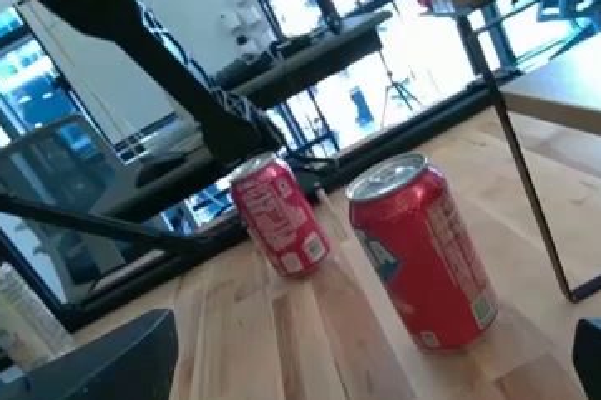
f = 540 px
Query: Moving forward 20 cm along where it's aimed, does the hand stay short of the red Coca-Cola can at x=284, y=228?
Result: yes
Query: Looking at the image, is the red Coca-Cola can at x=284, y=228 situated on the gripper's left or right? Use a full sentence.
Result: Compared with the jaws, the red Coca-Cola can at x=284, y=228 is off to the left.
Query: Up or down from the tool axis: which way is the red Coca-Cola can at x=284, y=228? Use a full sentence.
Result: In gripper coordinates, pointing straight at the red Coca-Cola can at x=284, y=228 requires the gripper to move down.
